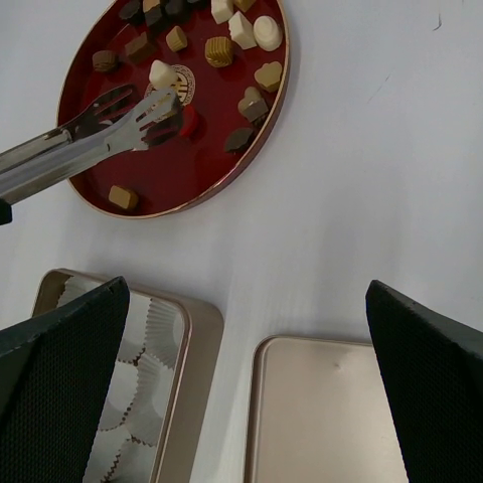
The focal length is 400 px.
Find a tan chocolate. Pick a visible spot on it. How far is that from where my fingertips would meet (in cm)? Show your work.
Where the fingertips would meet: pixel (245, 288), depth: about 14.9 cm
Tan chocolate: pixel (218, 47), depth: about 39.5 cm
Ahead = object depth - fingertip depth = 39.5 - 14.9 = 24.6 cm
Right of the fingertips: about -3.2 cm
Down from the fingertips: about -21.3 cm
Total distance = sqrt(ahead^2 + right^2 + down^2) = sqrt(24.6^2 + (-3.2)^2 + (-21.3)^2) = 32.7 cm
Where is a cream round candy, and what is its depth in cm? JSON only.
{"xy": [268, 34], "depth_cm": 38.6}
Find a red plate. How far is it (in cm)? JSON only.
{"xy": [176, 175], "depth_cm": 41.3}
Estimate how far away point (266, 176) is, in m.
0.37
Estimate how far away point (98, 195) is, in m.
0.45
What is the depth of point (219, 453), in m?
0.34
